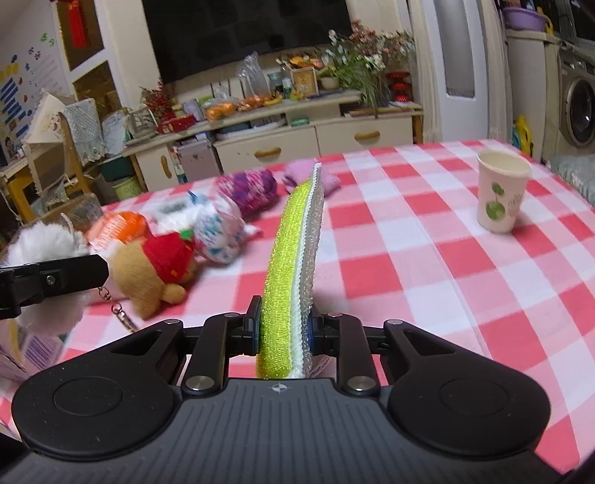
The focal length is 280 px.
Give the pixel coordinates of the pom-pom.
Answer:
[41,238]

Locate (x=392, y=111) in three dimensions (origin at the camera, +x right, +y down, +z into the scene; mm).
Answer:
(572, -648, 1260)

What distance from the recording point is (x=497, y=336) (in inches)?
5.96

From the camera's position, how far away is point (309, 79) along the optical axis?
129.5 centimetres

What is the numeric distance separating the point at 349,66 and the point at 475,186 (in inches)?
49.73

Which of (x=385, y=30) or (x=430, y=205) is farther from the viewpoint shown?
(x=385, y=30)

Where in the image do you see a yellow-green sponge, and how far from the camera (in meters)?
(292,261), 0.115 meters

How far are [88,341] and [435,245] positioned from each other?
393 mm

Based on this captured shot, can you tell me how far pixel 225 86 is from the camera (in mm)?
1479

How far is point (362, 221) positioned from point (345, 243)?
0.045m

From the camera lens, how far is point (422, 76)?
3.680 feet

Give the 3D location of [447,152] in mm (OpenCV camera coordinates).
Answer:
(304, -155, 430)

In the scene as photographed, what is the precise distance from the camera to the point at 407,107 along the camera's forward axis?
123.7cm

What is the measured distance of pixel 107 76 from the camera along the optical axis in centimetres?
141.9

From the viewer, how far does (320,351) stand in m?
0.092

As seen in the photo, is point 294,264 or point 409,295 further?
point 409,295

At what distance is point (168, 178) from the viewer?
1529 mm

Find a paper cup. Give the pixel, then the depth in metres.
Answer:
(500, 190), 0.202 metres

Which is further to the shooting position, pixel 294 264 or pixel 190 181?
pixel 190 181

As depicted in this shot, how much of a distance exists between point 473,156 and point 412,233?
28.0 centimetres
